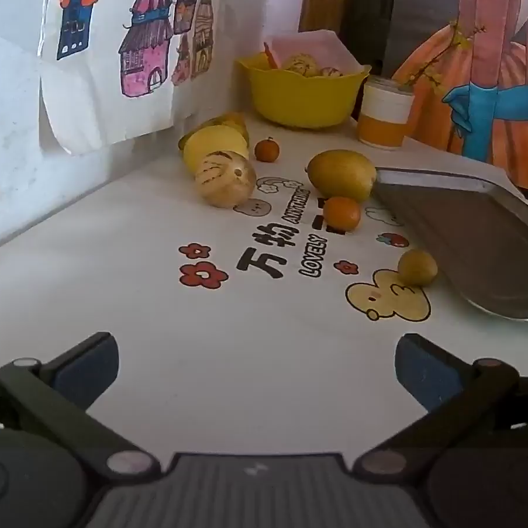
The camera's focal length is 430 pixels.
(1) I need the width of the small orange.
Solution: 0.033 m
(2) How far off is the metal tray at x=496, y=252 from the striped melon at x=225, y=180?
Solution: 0.260 m
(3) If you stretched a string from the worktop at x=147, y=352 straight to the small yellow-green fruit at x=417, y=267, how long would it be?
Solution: Looks like 0.191 m.
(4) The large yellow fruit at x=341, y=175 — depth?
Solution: About 0.394 m from the camera.
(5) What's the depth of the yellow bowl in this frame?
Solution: It's about 0.614 m away.
